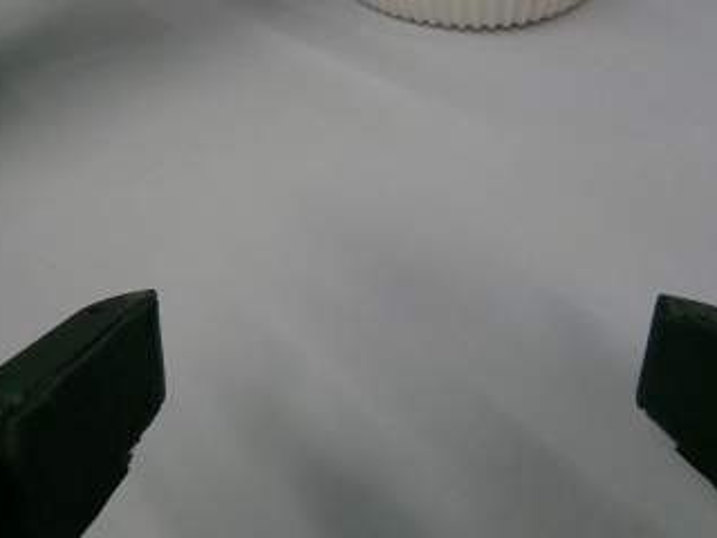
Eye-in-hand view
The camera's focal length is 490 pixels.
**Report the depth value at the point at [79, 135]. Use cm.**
22.1cm.

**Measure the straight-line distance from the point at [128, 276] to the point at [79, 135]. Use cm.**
9.8cm.

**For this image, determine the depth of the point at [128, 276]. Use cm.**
16.6cm.

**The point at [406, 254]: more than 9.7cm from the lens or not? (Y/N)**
Y.

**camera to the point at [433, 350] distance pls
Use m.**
0.136m.

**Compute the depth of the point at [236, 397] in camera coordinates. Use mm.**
134mm.

